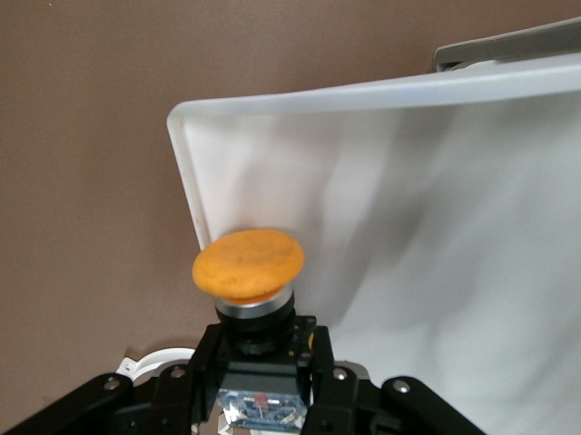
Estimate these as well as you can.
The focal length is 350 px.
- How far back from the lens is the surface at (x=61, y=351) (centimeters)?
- It's roughly 46.0 cm from the lens.
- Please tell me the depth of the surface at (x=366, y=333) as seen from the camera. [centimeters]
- The depth is 16.0 cm.
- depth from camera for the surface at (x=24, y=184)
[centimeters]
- 36.3 cm, roughly.
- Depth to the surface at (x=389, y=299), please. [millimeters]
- Somewhere near 147 mm.
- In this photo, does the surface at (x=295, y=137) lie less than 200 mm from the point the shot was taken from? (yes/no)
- Yes
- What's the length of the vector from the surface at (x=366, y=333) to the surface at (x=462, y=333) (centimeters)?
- Estimated: 4.1 cm.
